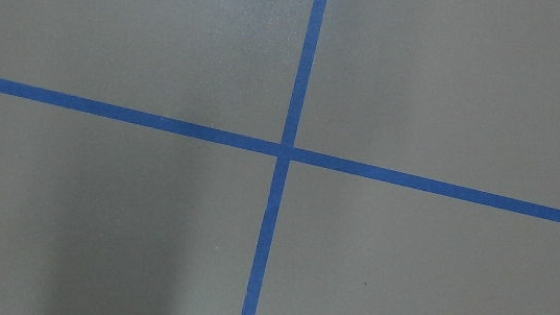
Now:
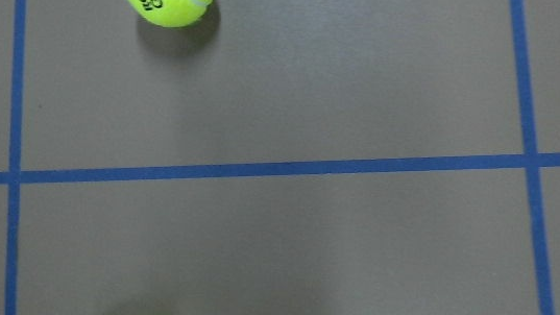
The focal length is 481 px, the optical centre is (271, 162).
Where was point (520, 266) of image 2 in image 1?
[245, 246]
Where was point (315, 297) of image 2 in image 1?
[39, 230]
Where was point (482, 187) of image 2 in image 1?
[232, 164]
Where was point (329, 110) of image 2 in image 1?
[109, 50]
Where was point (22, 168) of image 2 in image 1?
out of view
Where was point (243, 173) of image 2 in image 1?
[1, 88]
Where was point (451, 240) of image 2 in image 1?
[189, 207]
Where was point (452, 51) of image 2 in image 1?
[244, 30]
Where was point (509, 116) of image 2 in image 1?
[277, 106]
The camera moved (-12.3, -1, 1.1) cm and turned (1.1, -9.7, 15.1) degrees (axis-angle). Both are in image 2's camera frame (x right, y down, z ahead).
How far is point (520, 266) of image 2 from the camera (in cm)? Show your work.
In image 1: (245, 246)
Lens distortion: small
Corrected for the turn = (245, 246) rotated by (-1.1, 9.7, -15.1) degrees = (350, 249)
Shift in x = 350 − 520 = -170 px
Pixels from centre = 350 − 271 = 79 px
Depth = (focal length × move right − pixels from centre × move ahead) / shift = (481 × (-12.3) − 79 × 1.1) / (-170) = (-5916.3 − 86.9) / (-170) = -6003.2 / (-170) = 35.3 cm
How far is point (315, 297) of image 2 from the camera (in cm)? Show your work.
In image 1: (39, 230)
Lens distortion: small
Corrected for the turn = (39, 230) rotated by (-1.1, 9.7, -15.1) degrees = (156, 280)
Shift in x = 156 − 315 = -159 px
Pixels from centre = 156 − 271 = -115 px
Depth = (focal length × move right − pixels from centre × move ahead) / shift = (481 × (-12.3) − (-115) × 1.1) / (-159) = (-5916.3 − (-126.5)) / (-159) = -5789.8 / (-159) = 36.4 cm
